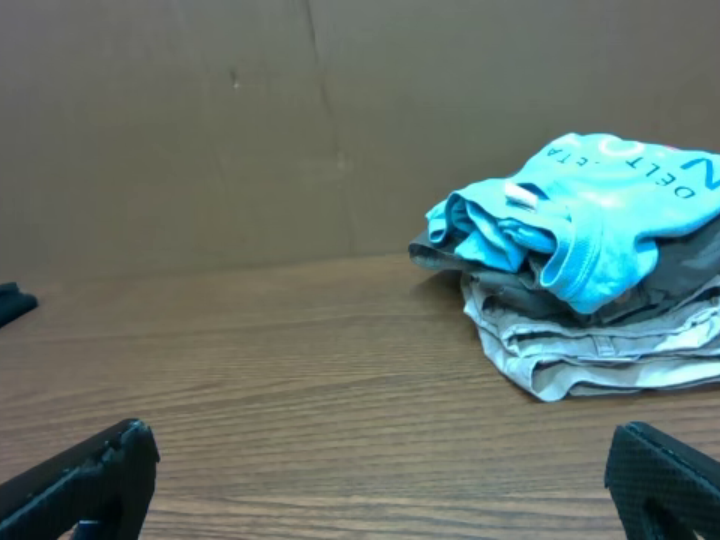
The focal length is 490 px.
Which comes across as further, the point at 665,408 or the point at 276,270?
the point at 276,270

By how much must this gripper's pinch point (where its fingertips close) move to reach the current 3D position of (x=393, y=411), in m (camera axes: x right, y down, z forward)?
(0.022, 0.074, 0.276)

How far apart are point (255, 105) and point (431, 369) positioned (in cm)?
36.6

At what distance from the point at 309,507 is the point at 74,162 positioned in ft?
1.794

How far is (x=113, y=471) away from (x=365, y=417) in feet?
0.986

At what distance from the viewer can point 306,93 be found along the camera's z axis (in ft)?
1.822

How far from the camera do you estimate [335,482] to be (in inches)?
12.59

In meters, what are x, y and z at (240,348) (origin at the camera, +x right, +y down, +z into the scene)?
(-0.117, 0.078, 0.488)

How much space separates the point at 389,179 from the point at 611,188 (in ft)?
0.915

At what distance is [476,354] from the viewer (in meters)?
0.418

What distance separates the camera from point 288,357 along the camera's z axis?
460mm

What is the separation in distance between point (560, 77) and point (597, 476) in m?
0.410

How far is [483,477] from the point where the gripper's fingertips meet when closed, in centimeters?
24.1

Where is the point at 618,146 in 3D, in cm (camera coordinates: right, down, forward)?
(23.1, -11.0, 42.2)

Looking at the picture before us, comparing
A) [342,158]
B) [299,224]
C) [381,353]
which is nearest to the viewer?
[381,353]

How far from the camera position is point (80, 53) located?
562 millimetres

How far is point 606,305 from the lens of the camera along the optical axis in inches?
13.93

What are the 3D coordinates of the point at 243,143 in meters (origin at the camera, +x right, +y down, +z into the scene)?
(-0.139, -0.153, 0.593)

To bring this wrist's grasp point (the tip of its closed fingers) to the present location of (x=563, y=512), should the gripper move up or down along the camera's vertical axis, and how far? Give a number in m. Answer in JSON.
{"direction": "down", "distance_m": 0.104}

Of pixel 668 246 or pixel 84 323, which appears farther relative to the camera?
pixel 84 323

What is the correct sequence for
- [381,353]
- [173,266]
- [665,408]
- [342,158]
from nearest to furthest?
[665,408]
[381,353]
[342,158]
[173,266]

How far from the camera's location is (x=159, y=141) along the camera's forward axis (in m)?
0.604

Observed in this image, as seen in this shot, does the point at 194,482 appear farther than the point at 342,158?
No

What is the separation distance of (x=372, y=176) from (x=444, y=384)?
0.296m

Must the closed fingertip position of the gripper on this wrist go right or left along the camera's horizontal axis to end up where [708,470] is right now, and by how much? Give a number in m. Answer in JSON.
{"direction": "right", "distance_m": 0.047}

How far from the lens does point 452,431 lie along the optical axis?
1.126 feet

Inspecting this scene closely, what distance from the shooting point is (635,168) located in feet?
1.257
